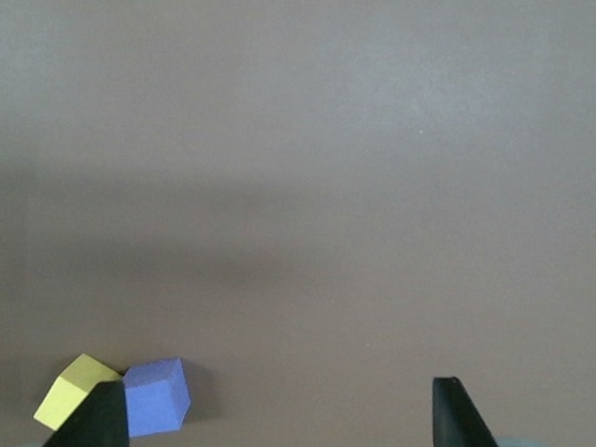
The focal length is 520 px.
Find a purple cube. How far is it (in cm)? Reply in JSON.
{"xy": [155, 385], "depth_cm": 57.1}
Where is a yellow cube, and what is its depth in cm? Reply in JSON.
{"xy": [71, 388], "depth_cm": 56.4}
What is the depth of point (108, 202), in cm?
60.0
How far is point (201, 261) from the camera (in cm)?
60.8
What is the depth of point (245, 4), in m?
0.569
